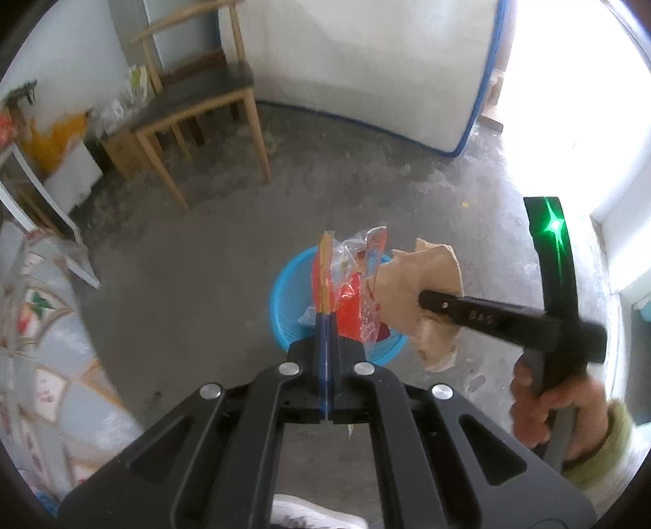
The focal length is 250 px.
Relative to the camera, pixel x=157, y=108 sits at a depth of 54.3 cm.
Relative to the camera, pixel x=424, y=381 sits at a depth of 53.5 cm.
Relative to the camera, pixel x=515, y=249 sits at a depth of 71.3 cm.
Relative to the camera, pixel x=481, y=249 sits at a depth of 71.7 cm.
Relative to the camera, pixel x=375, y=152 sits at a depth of 96.8 cm.
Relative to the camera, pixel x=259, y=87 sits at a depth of 118.6 cm.
